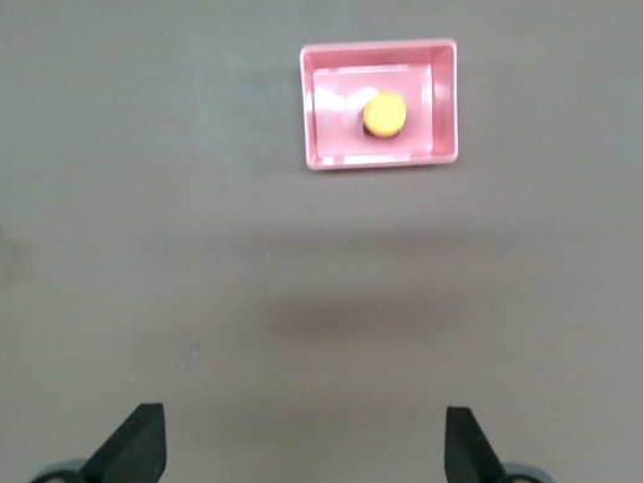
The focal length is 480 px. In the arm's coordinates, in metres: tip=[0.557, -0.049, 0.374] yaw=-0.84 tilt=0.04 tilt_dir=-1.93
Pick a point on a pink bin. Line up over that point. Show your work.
Pink bin: pixel (437, 101)
Spot straight below the gripper: (321, 247)
Error right in the picture ~ 0.123 m
Error up in the picture ~ 0.154 m
Picture right, in the arm's axes = (cos(yaw), sin(yaw)) = (cos(-0.84), sin(-0.84)) = (0.667, -0.745)
Picture up, in the arm's axes = (-sin(yaw), cos(yaw)) = (0.745, 0.667)
Move = error right * picture right + error up * picture up = 0.123 * (0.667, -0.745) + 0.154 * (0.745, 0.667) = (0.197, 0.011) m
Goal = tip + move = (0.557, -0.049) + (0.197, 0.011) = (0.754, -0.038) m
Distance to move = sqrt(0.197**2 + 0.011**2) = 0.197 m
Lined up already (within 0.02 m)? 0.197 >= 0.02, so no
